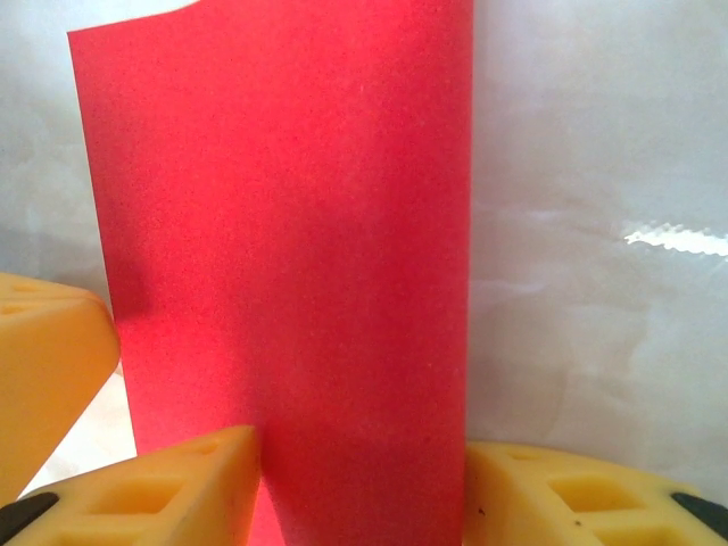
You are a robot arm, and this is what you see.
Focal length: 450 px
Input: Find the depth of point (569,336).
Output: 71 millimeters.
Input: Give me the depth of point (406,216).
Output: 66 millimeters.
Input: Please report the distance between the lens and point (611,118).
Output: 62 millimeters.
Input: Let me check the distance from point (406,216) to point (569,336).
Output: 32 millimeters.
Input: Camera distance of point (479,272)?
Output: 73 millimeters.
